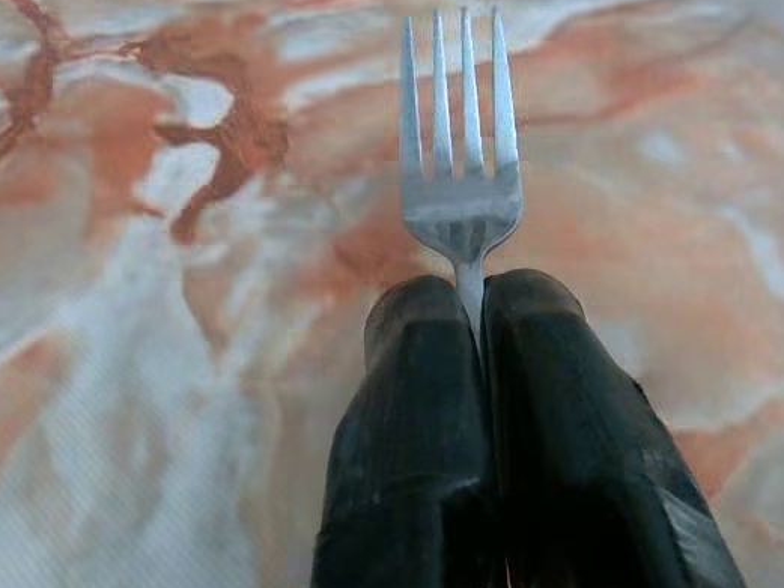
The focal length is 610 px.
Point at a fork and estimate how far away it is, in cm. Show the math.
Position in the image: (462, 215)
Opposite edges: (400, 181), (519, 175)
Size in pixels = sqrt((519 - 400)**2 + (181 - 175)**2) = 119 px
Real size ~ 2.5 cm
Distance = focal length * real size / size in pixels = 610 * 2.5 / 119 = 12.8 cm
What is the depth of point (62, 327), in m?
0.145
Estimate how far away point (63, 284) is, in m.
0.154
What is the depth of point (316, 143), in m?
0.178
